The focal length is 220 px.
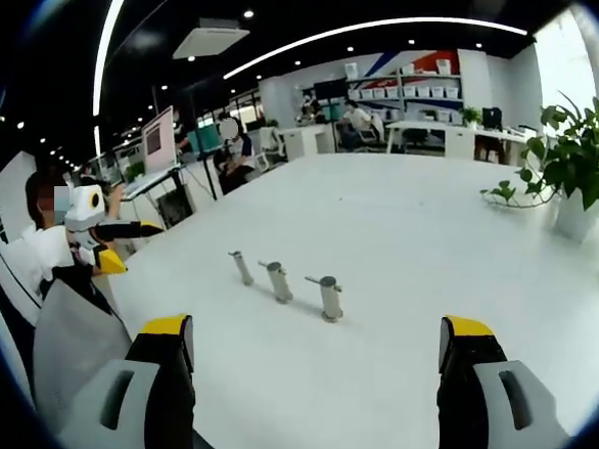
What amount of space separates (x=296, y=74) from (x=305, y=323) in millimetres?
6367

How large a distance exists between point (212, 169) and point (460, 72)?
5352 mm

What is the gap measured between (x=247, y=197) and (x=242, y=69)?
17.357 feet

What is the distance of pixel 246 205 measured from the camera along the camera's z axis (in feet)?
2.26

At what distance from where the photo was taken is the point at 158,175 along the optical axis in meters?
0.66

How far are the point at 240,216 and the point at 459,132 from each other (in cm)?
276.6

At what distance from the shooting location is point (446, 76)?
310.9 centimetres

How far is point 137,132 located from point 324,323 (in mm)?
5967

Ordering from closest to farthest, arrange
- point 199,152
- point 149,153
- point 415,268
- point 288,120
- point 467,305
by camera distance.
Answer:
1. point 467,305
2. point 415,268
3. point 149,153
4. point 199,152
5. point 288,120

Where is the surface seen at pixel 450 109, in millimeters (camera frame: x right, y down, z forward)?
(3351, -2567, 3460)

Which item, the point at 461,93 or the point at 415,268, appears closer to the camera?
the point at 415,268

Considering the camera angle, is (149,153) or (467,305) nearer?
(467,305)

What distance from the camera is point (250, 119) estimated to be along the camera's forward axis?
5523 millimetres

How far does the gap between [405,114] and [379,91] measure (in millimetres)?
826

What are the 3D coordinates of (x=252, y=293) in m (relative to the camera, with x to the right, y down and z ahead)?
(-0.075, 0.110, 0.332)

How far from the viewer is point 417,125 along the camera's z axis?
8.562ft

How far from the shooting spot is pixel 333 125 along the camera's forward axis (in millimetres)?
3705

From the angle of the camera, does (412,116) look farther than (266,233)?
Yes

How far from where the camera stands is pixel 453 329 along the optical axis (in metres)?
0.10

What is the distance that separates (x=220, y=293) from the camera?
1.122 feet

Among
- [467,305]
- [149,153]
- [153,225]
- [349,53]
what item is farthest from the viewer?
[349,53]

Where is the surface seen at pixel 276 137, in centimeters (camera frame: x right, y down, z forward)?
(-39.4, -146.7, 344.1)

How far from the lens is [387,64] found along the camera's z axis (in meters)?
4.01
